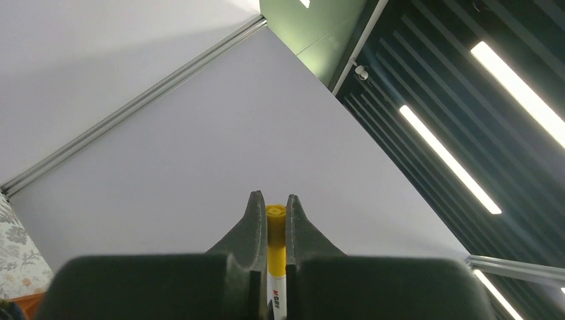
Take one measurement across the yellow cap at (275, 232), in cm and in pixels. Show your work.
Actual size ≈ 2.9 cm
Edges: (275, 205), (275, 276)
Size in pixels = 276 - 205 = 71 px
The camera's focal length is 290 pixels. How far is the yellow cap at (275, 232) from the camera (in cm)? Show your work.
Depth = focal length × actual size / size in pixels = 290 × 2.9 / 71 = 11.8 cm
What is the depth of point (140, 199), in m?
0.857
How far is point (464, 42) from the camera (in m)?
1.791
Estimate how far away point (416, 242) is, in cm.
86.5
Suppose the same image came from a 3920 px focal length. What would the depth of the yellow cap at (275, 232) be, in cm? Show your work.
Depth = focal length × actual size / size in pixels = 3920 × 2.9 / 71 = 160.1 cm
